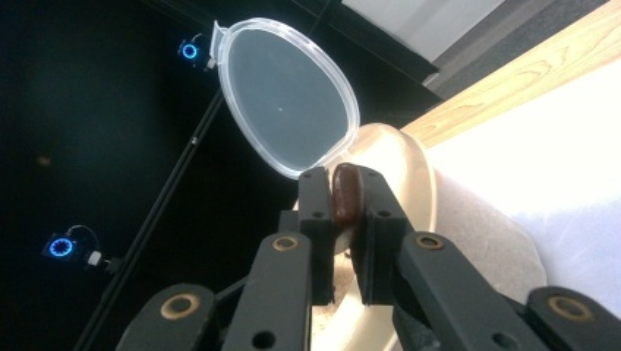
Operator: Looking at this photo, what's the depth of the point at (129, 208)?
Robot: Roughly 112.9 cm.
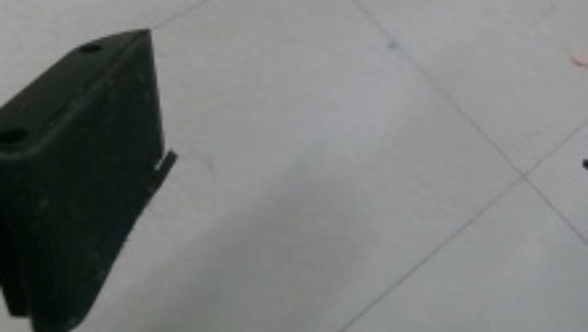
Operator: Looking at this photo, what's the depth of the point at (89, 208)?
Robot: Roughly 8.3 cm.
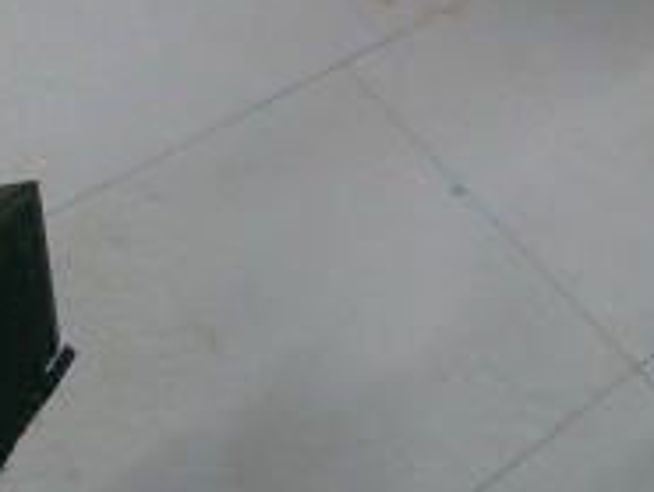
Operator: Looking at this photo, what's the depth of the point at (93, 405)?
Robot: Roughly 13.5 cm.
